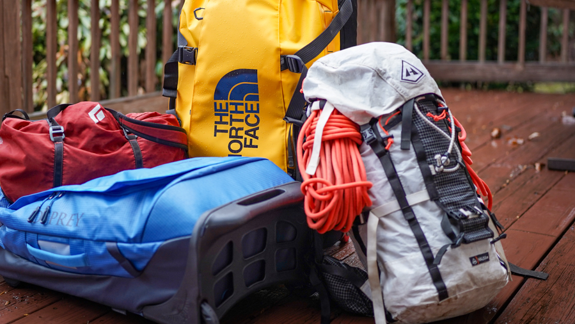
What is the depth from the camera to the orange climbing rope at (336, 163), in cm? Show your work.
Edges: (324, 107), (347, 232)
Real size across the line of sight ≈ 27.3 cm
Size in the image = √((347 - 324)² + (232 - 107)²) = 127 px
Focal length ≈ 610 px
Depth = focal length · real size / size in the image = 610 · 27.3 / 127 = 131.1 cm
